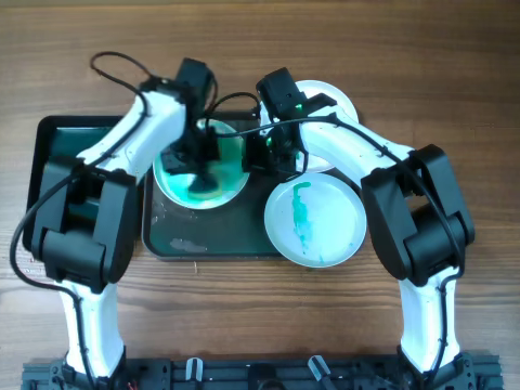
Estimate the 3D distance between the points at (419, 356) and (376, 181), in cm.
28.7
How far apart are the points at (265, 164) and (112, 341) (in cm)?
38.0
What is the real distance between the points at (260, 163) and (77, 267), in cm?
40.9
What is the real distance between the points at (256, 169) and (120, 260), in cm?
38.4
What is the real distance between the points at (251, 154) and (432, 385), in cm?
44.3
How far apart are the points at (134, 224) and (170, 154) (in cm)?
31.8
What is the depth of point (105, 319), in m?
0.609
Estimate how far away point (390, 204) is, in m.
0.513
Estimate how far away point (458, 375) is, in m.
0.693
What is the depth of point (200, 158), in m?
0.832
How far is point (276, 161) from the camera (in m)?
0.841
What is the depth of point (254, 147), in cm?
84.9
